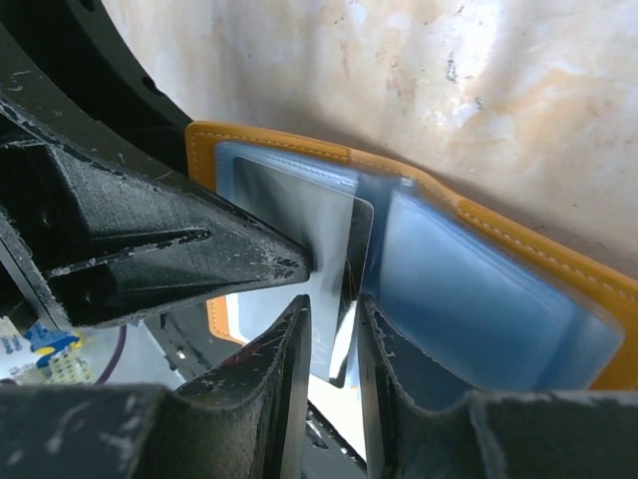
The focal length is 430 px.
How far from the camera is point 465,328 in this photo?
0.388 ft

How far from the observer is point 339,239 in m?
0.139

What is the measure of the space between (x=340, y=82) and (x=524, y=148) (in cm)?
6.5

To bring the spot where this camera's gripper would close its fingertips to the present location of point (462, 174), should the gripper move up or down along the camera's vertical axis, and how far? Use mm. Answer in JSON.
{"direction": "up", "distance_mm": 40}

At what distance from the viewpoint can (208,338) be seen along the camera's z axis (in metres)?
0.302

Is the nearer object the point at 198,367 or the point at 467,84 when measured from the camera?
the point at 467,84

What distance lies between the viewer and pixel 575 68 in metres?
0.090

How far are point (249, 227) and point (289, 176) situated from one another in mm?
22

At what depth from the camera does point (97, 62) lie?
0.470 feet

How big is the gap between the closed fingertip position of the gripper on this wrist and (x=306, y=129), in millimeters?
65

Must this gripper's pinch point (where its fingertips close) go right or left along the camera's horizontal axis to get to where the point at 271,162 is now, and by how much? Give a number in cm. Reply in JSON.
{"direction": "left", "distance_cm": 2.1}

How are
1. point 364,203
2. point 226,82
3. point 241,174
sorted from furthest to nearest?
point 226,82
point 241,174
point 364,203

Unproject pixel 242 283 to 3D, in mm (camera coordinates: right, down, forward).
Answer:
(-25, 15, 145)

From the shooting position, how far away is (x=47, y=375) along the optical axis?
77.2cm

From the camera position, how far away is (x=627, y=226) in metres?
0.091

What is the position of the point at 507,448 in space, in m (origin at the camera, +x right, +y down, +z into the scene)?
(0.014, 0.015, 0.030)

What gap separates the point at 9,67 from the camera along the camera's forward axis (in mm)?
110

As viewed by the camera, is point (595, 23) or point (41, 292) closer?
point (595, 23)

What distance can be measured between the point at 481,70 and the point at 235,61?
0.366ft

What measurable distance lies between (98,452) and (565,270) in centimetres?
9.9

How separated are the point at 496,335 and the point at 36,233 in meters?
0.133

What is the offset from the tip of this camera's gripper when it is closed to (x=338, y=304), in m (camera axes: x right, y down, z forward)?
(0.001, 0.001, 0.001)

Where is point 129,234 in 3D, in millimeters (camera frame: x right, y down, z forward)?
(-59, -2, 138)

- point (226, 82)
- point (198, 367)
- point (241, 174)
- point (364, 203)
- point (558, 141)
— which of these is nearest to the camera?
point (558, 141)

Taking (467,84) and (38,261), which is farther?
(38,261)

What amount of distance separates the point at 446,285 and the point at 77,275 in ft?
0.382

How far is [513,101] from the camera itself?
10.2 cm
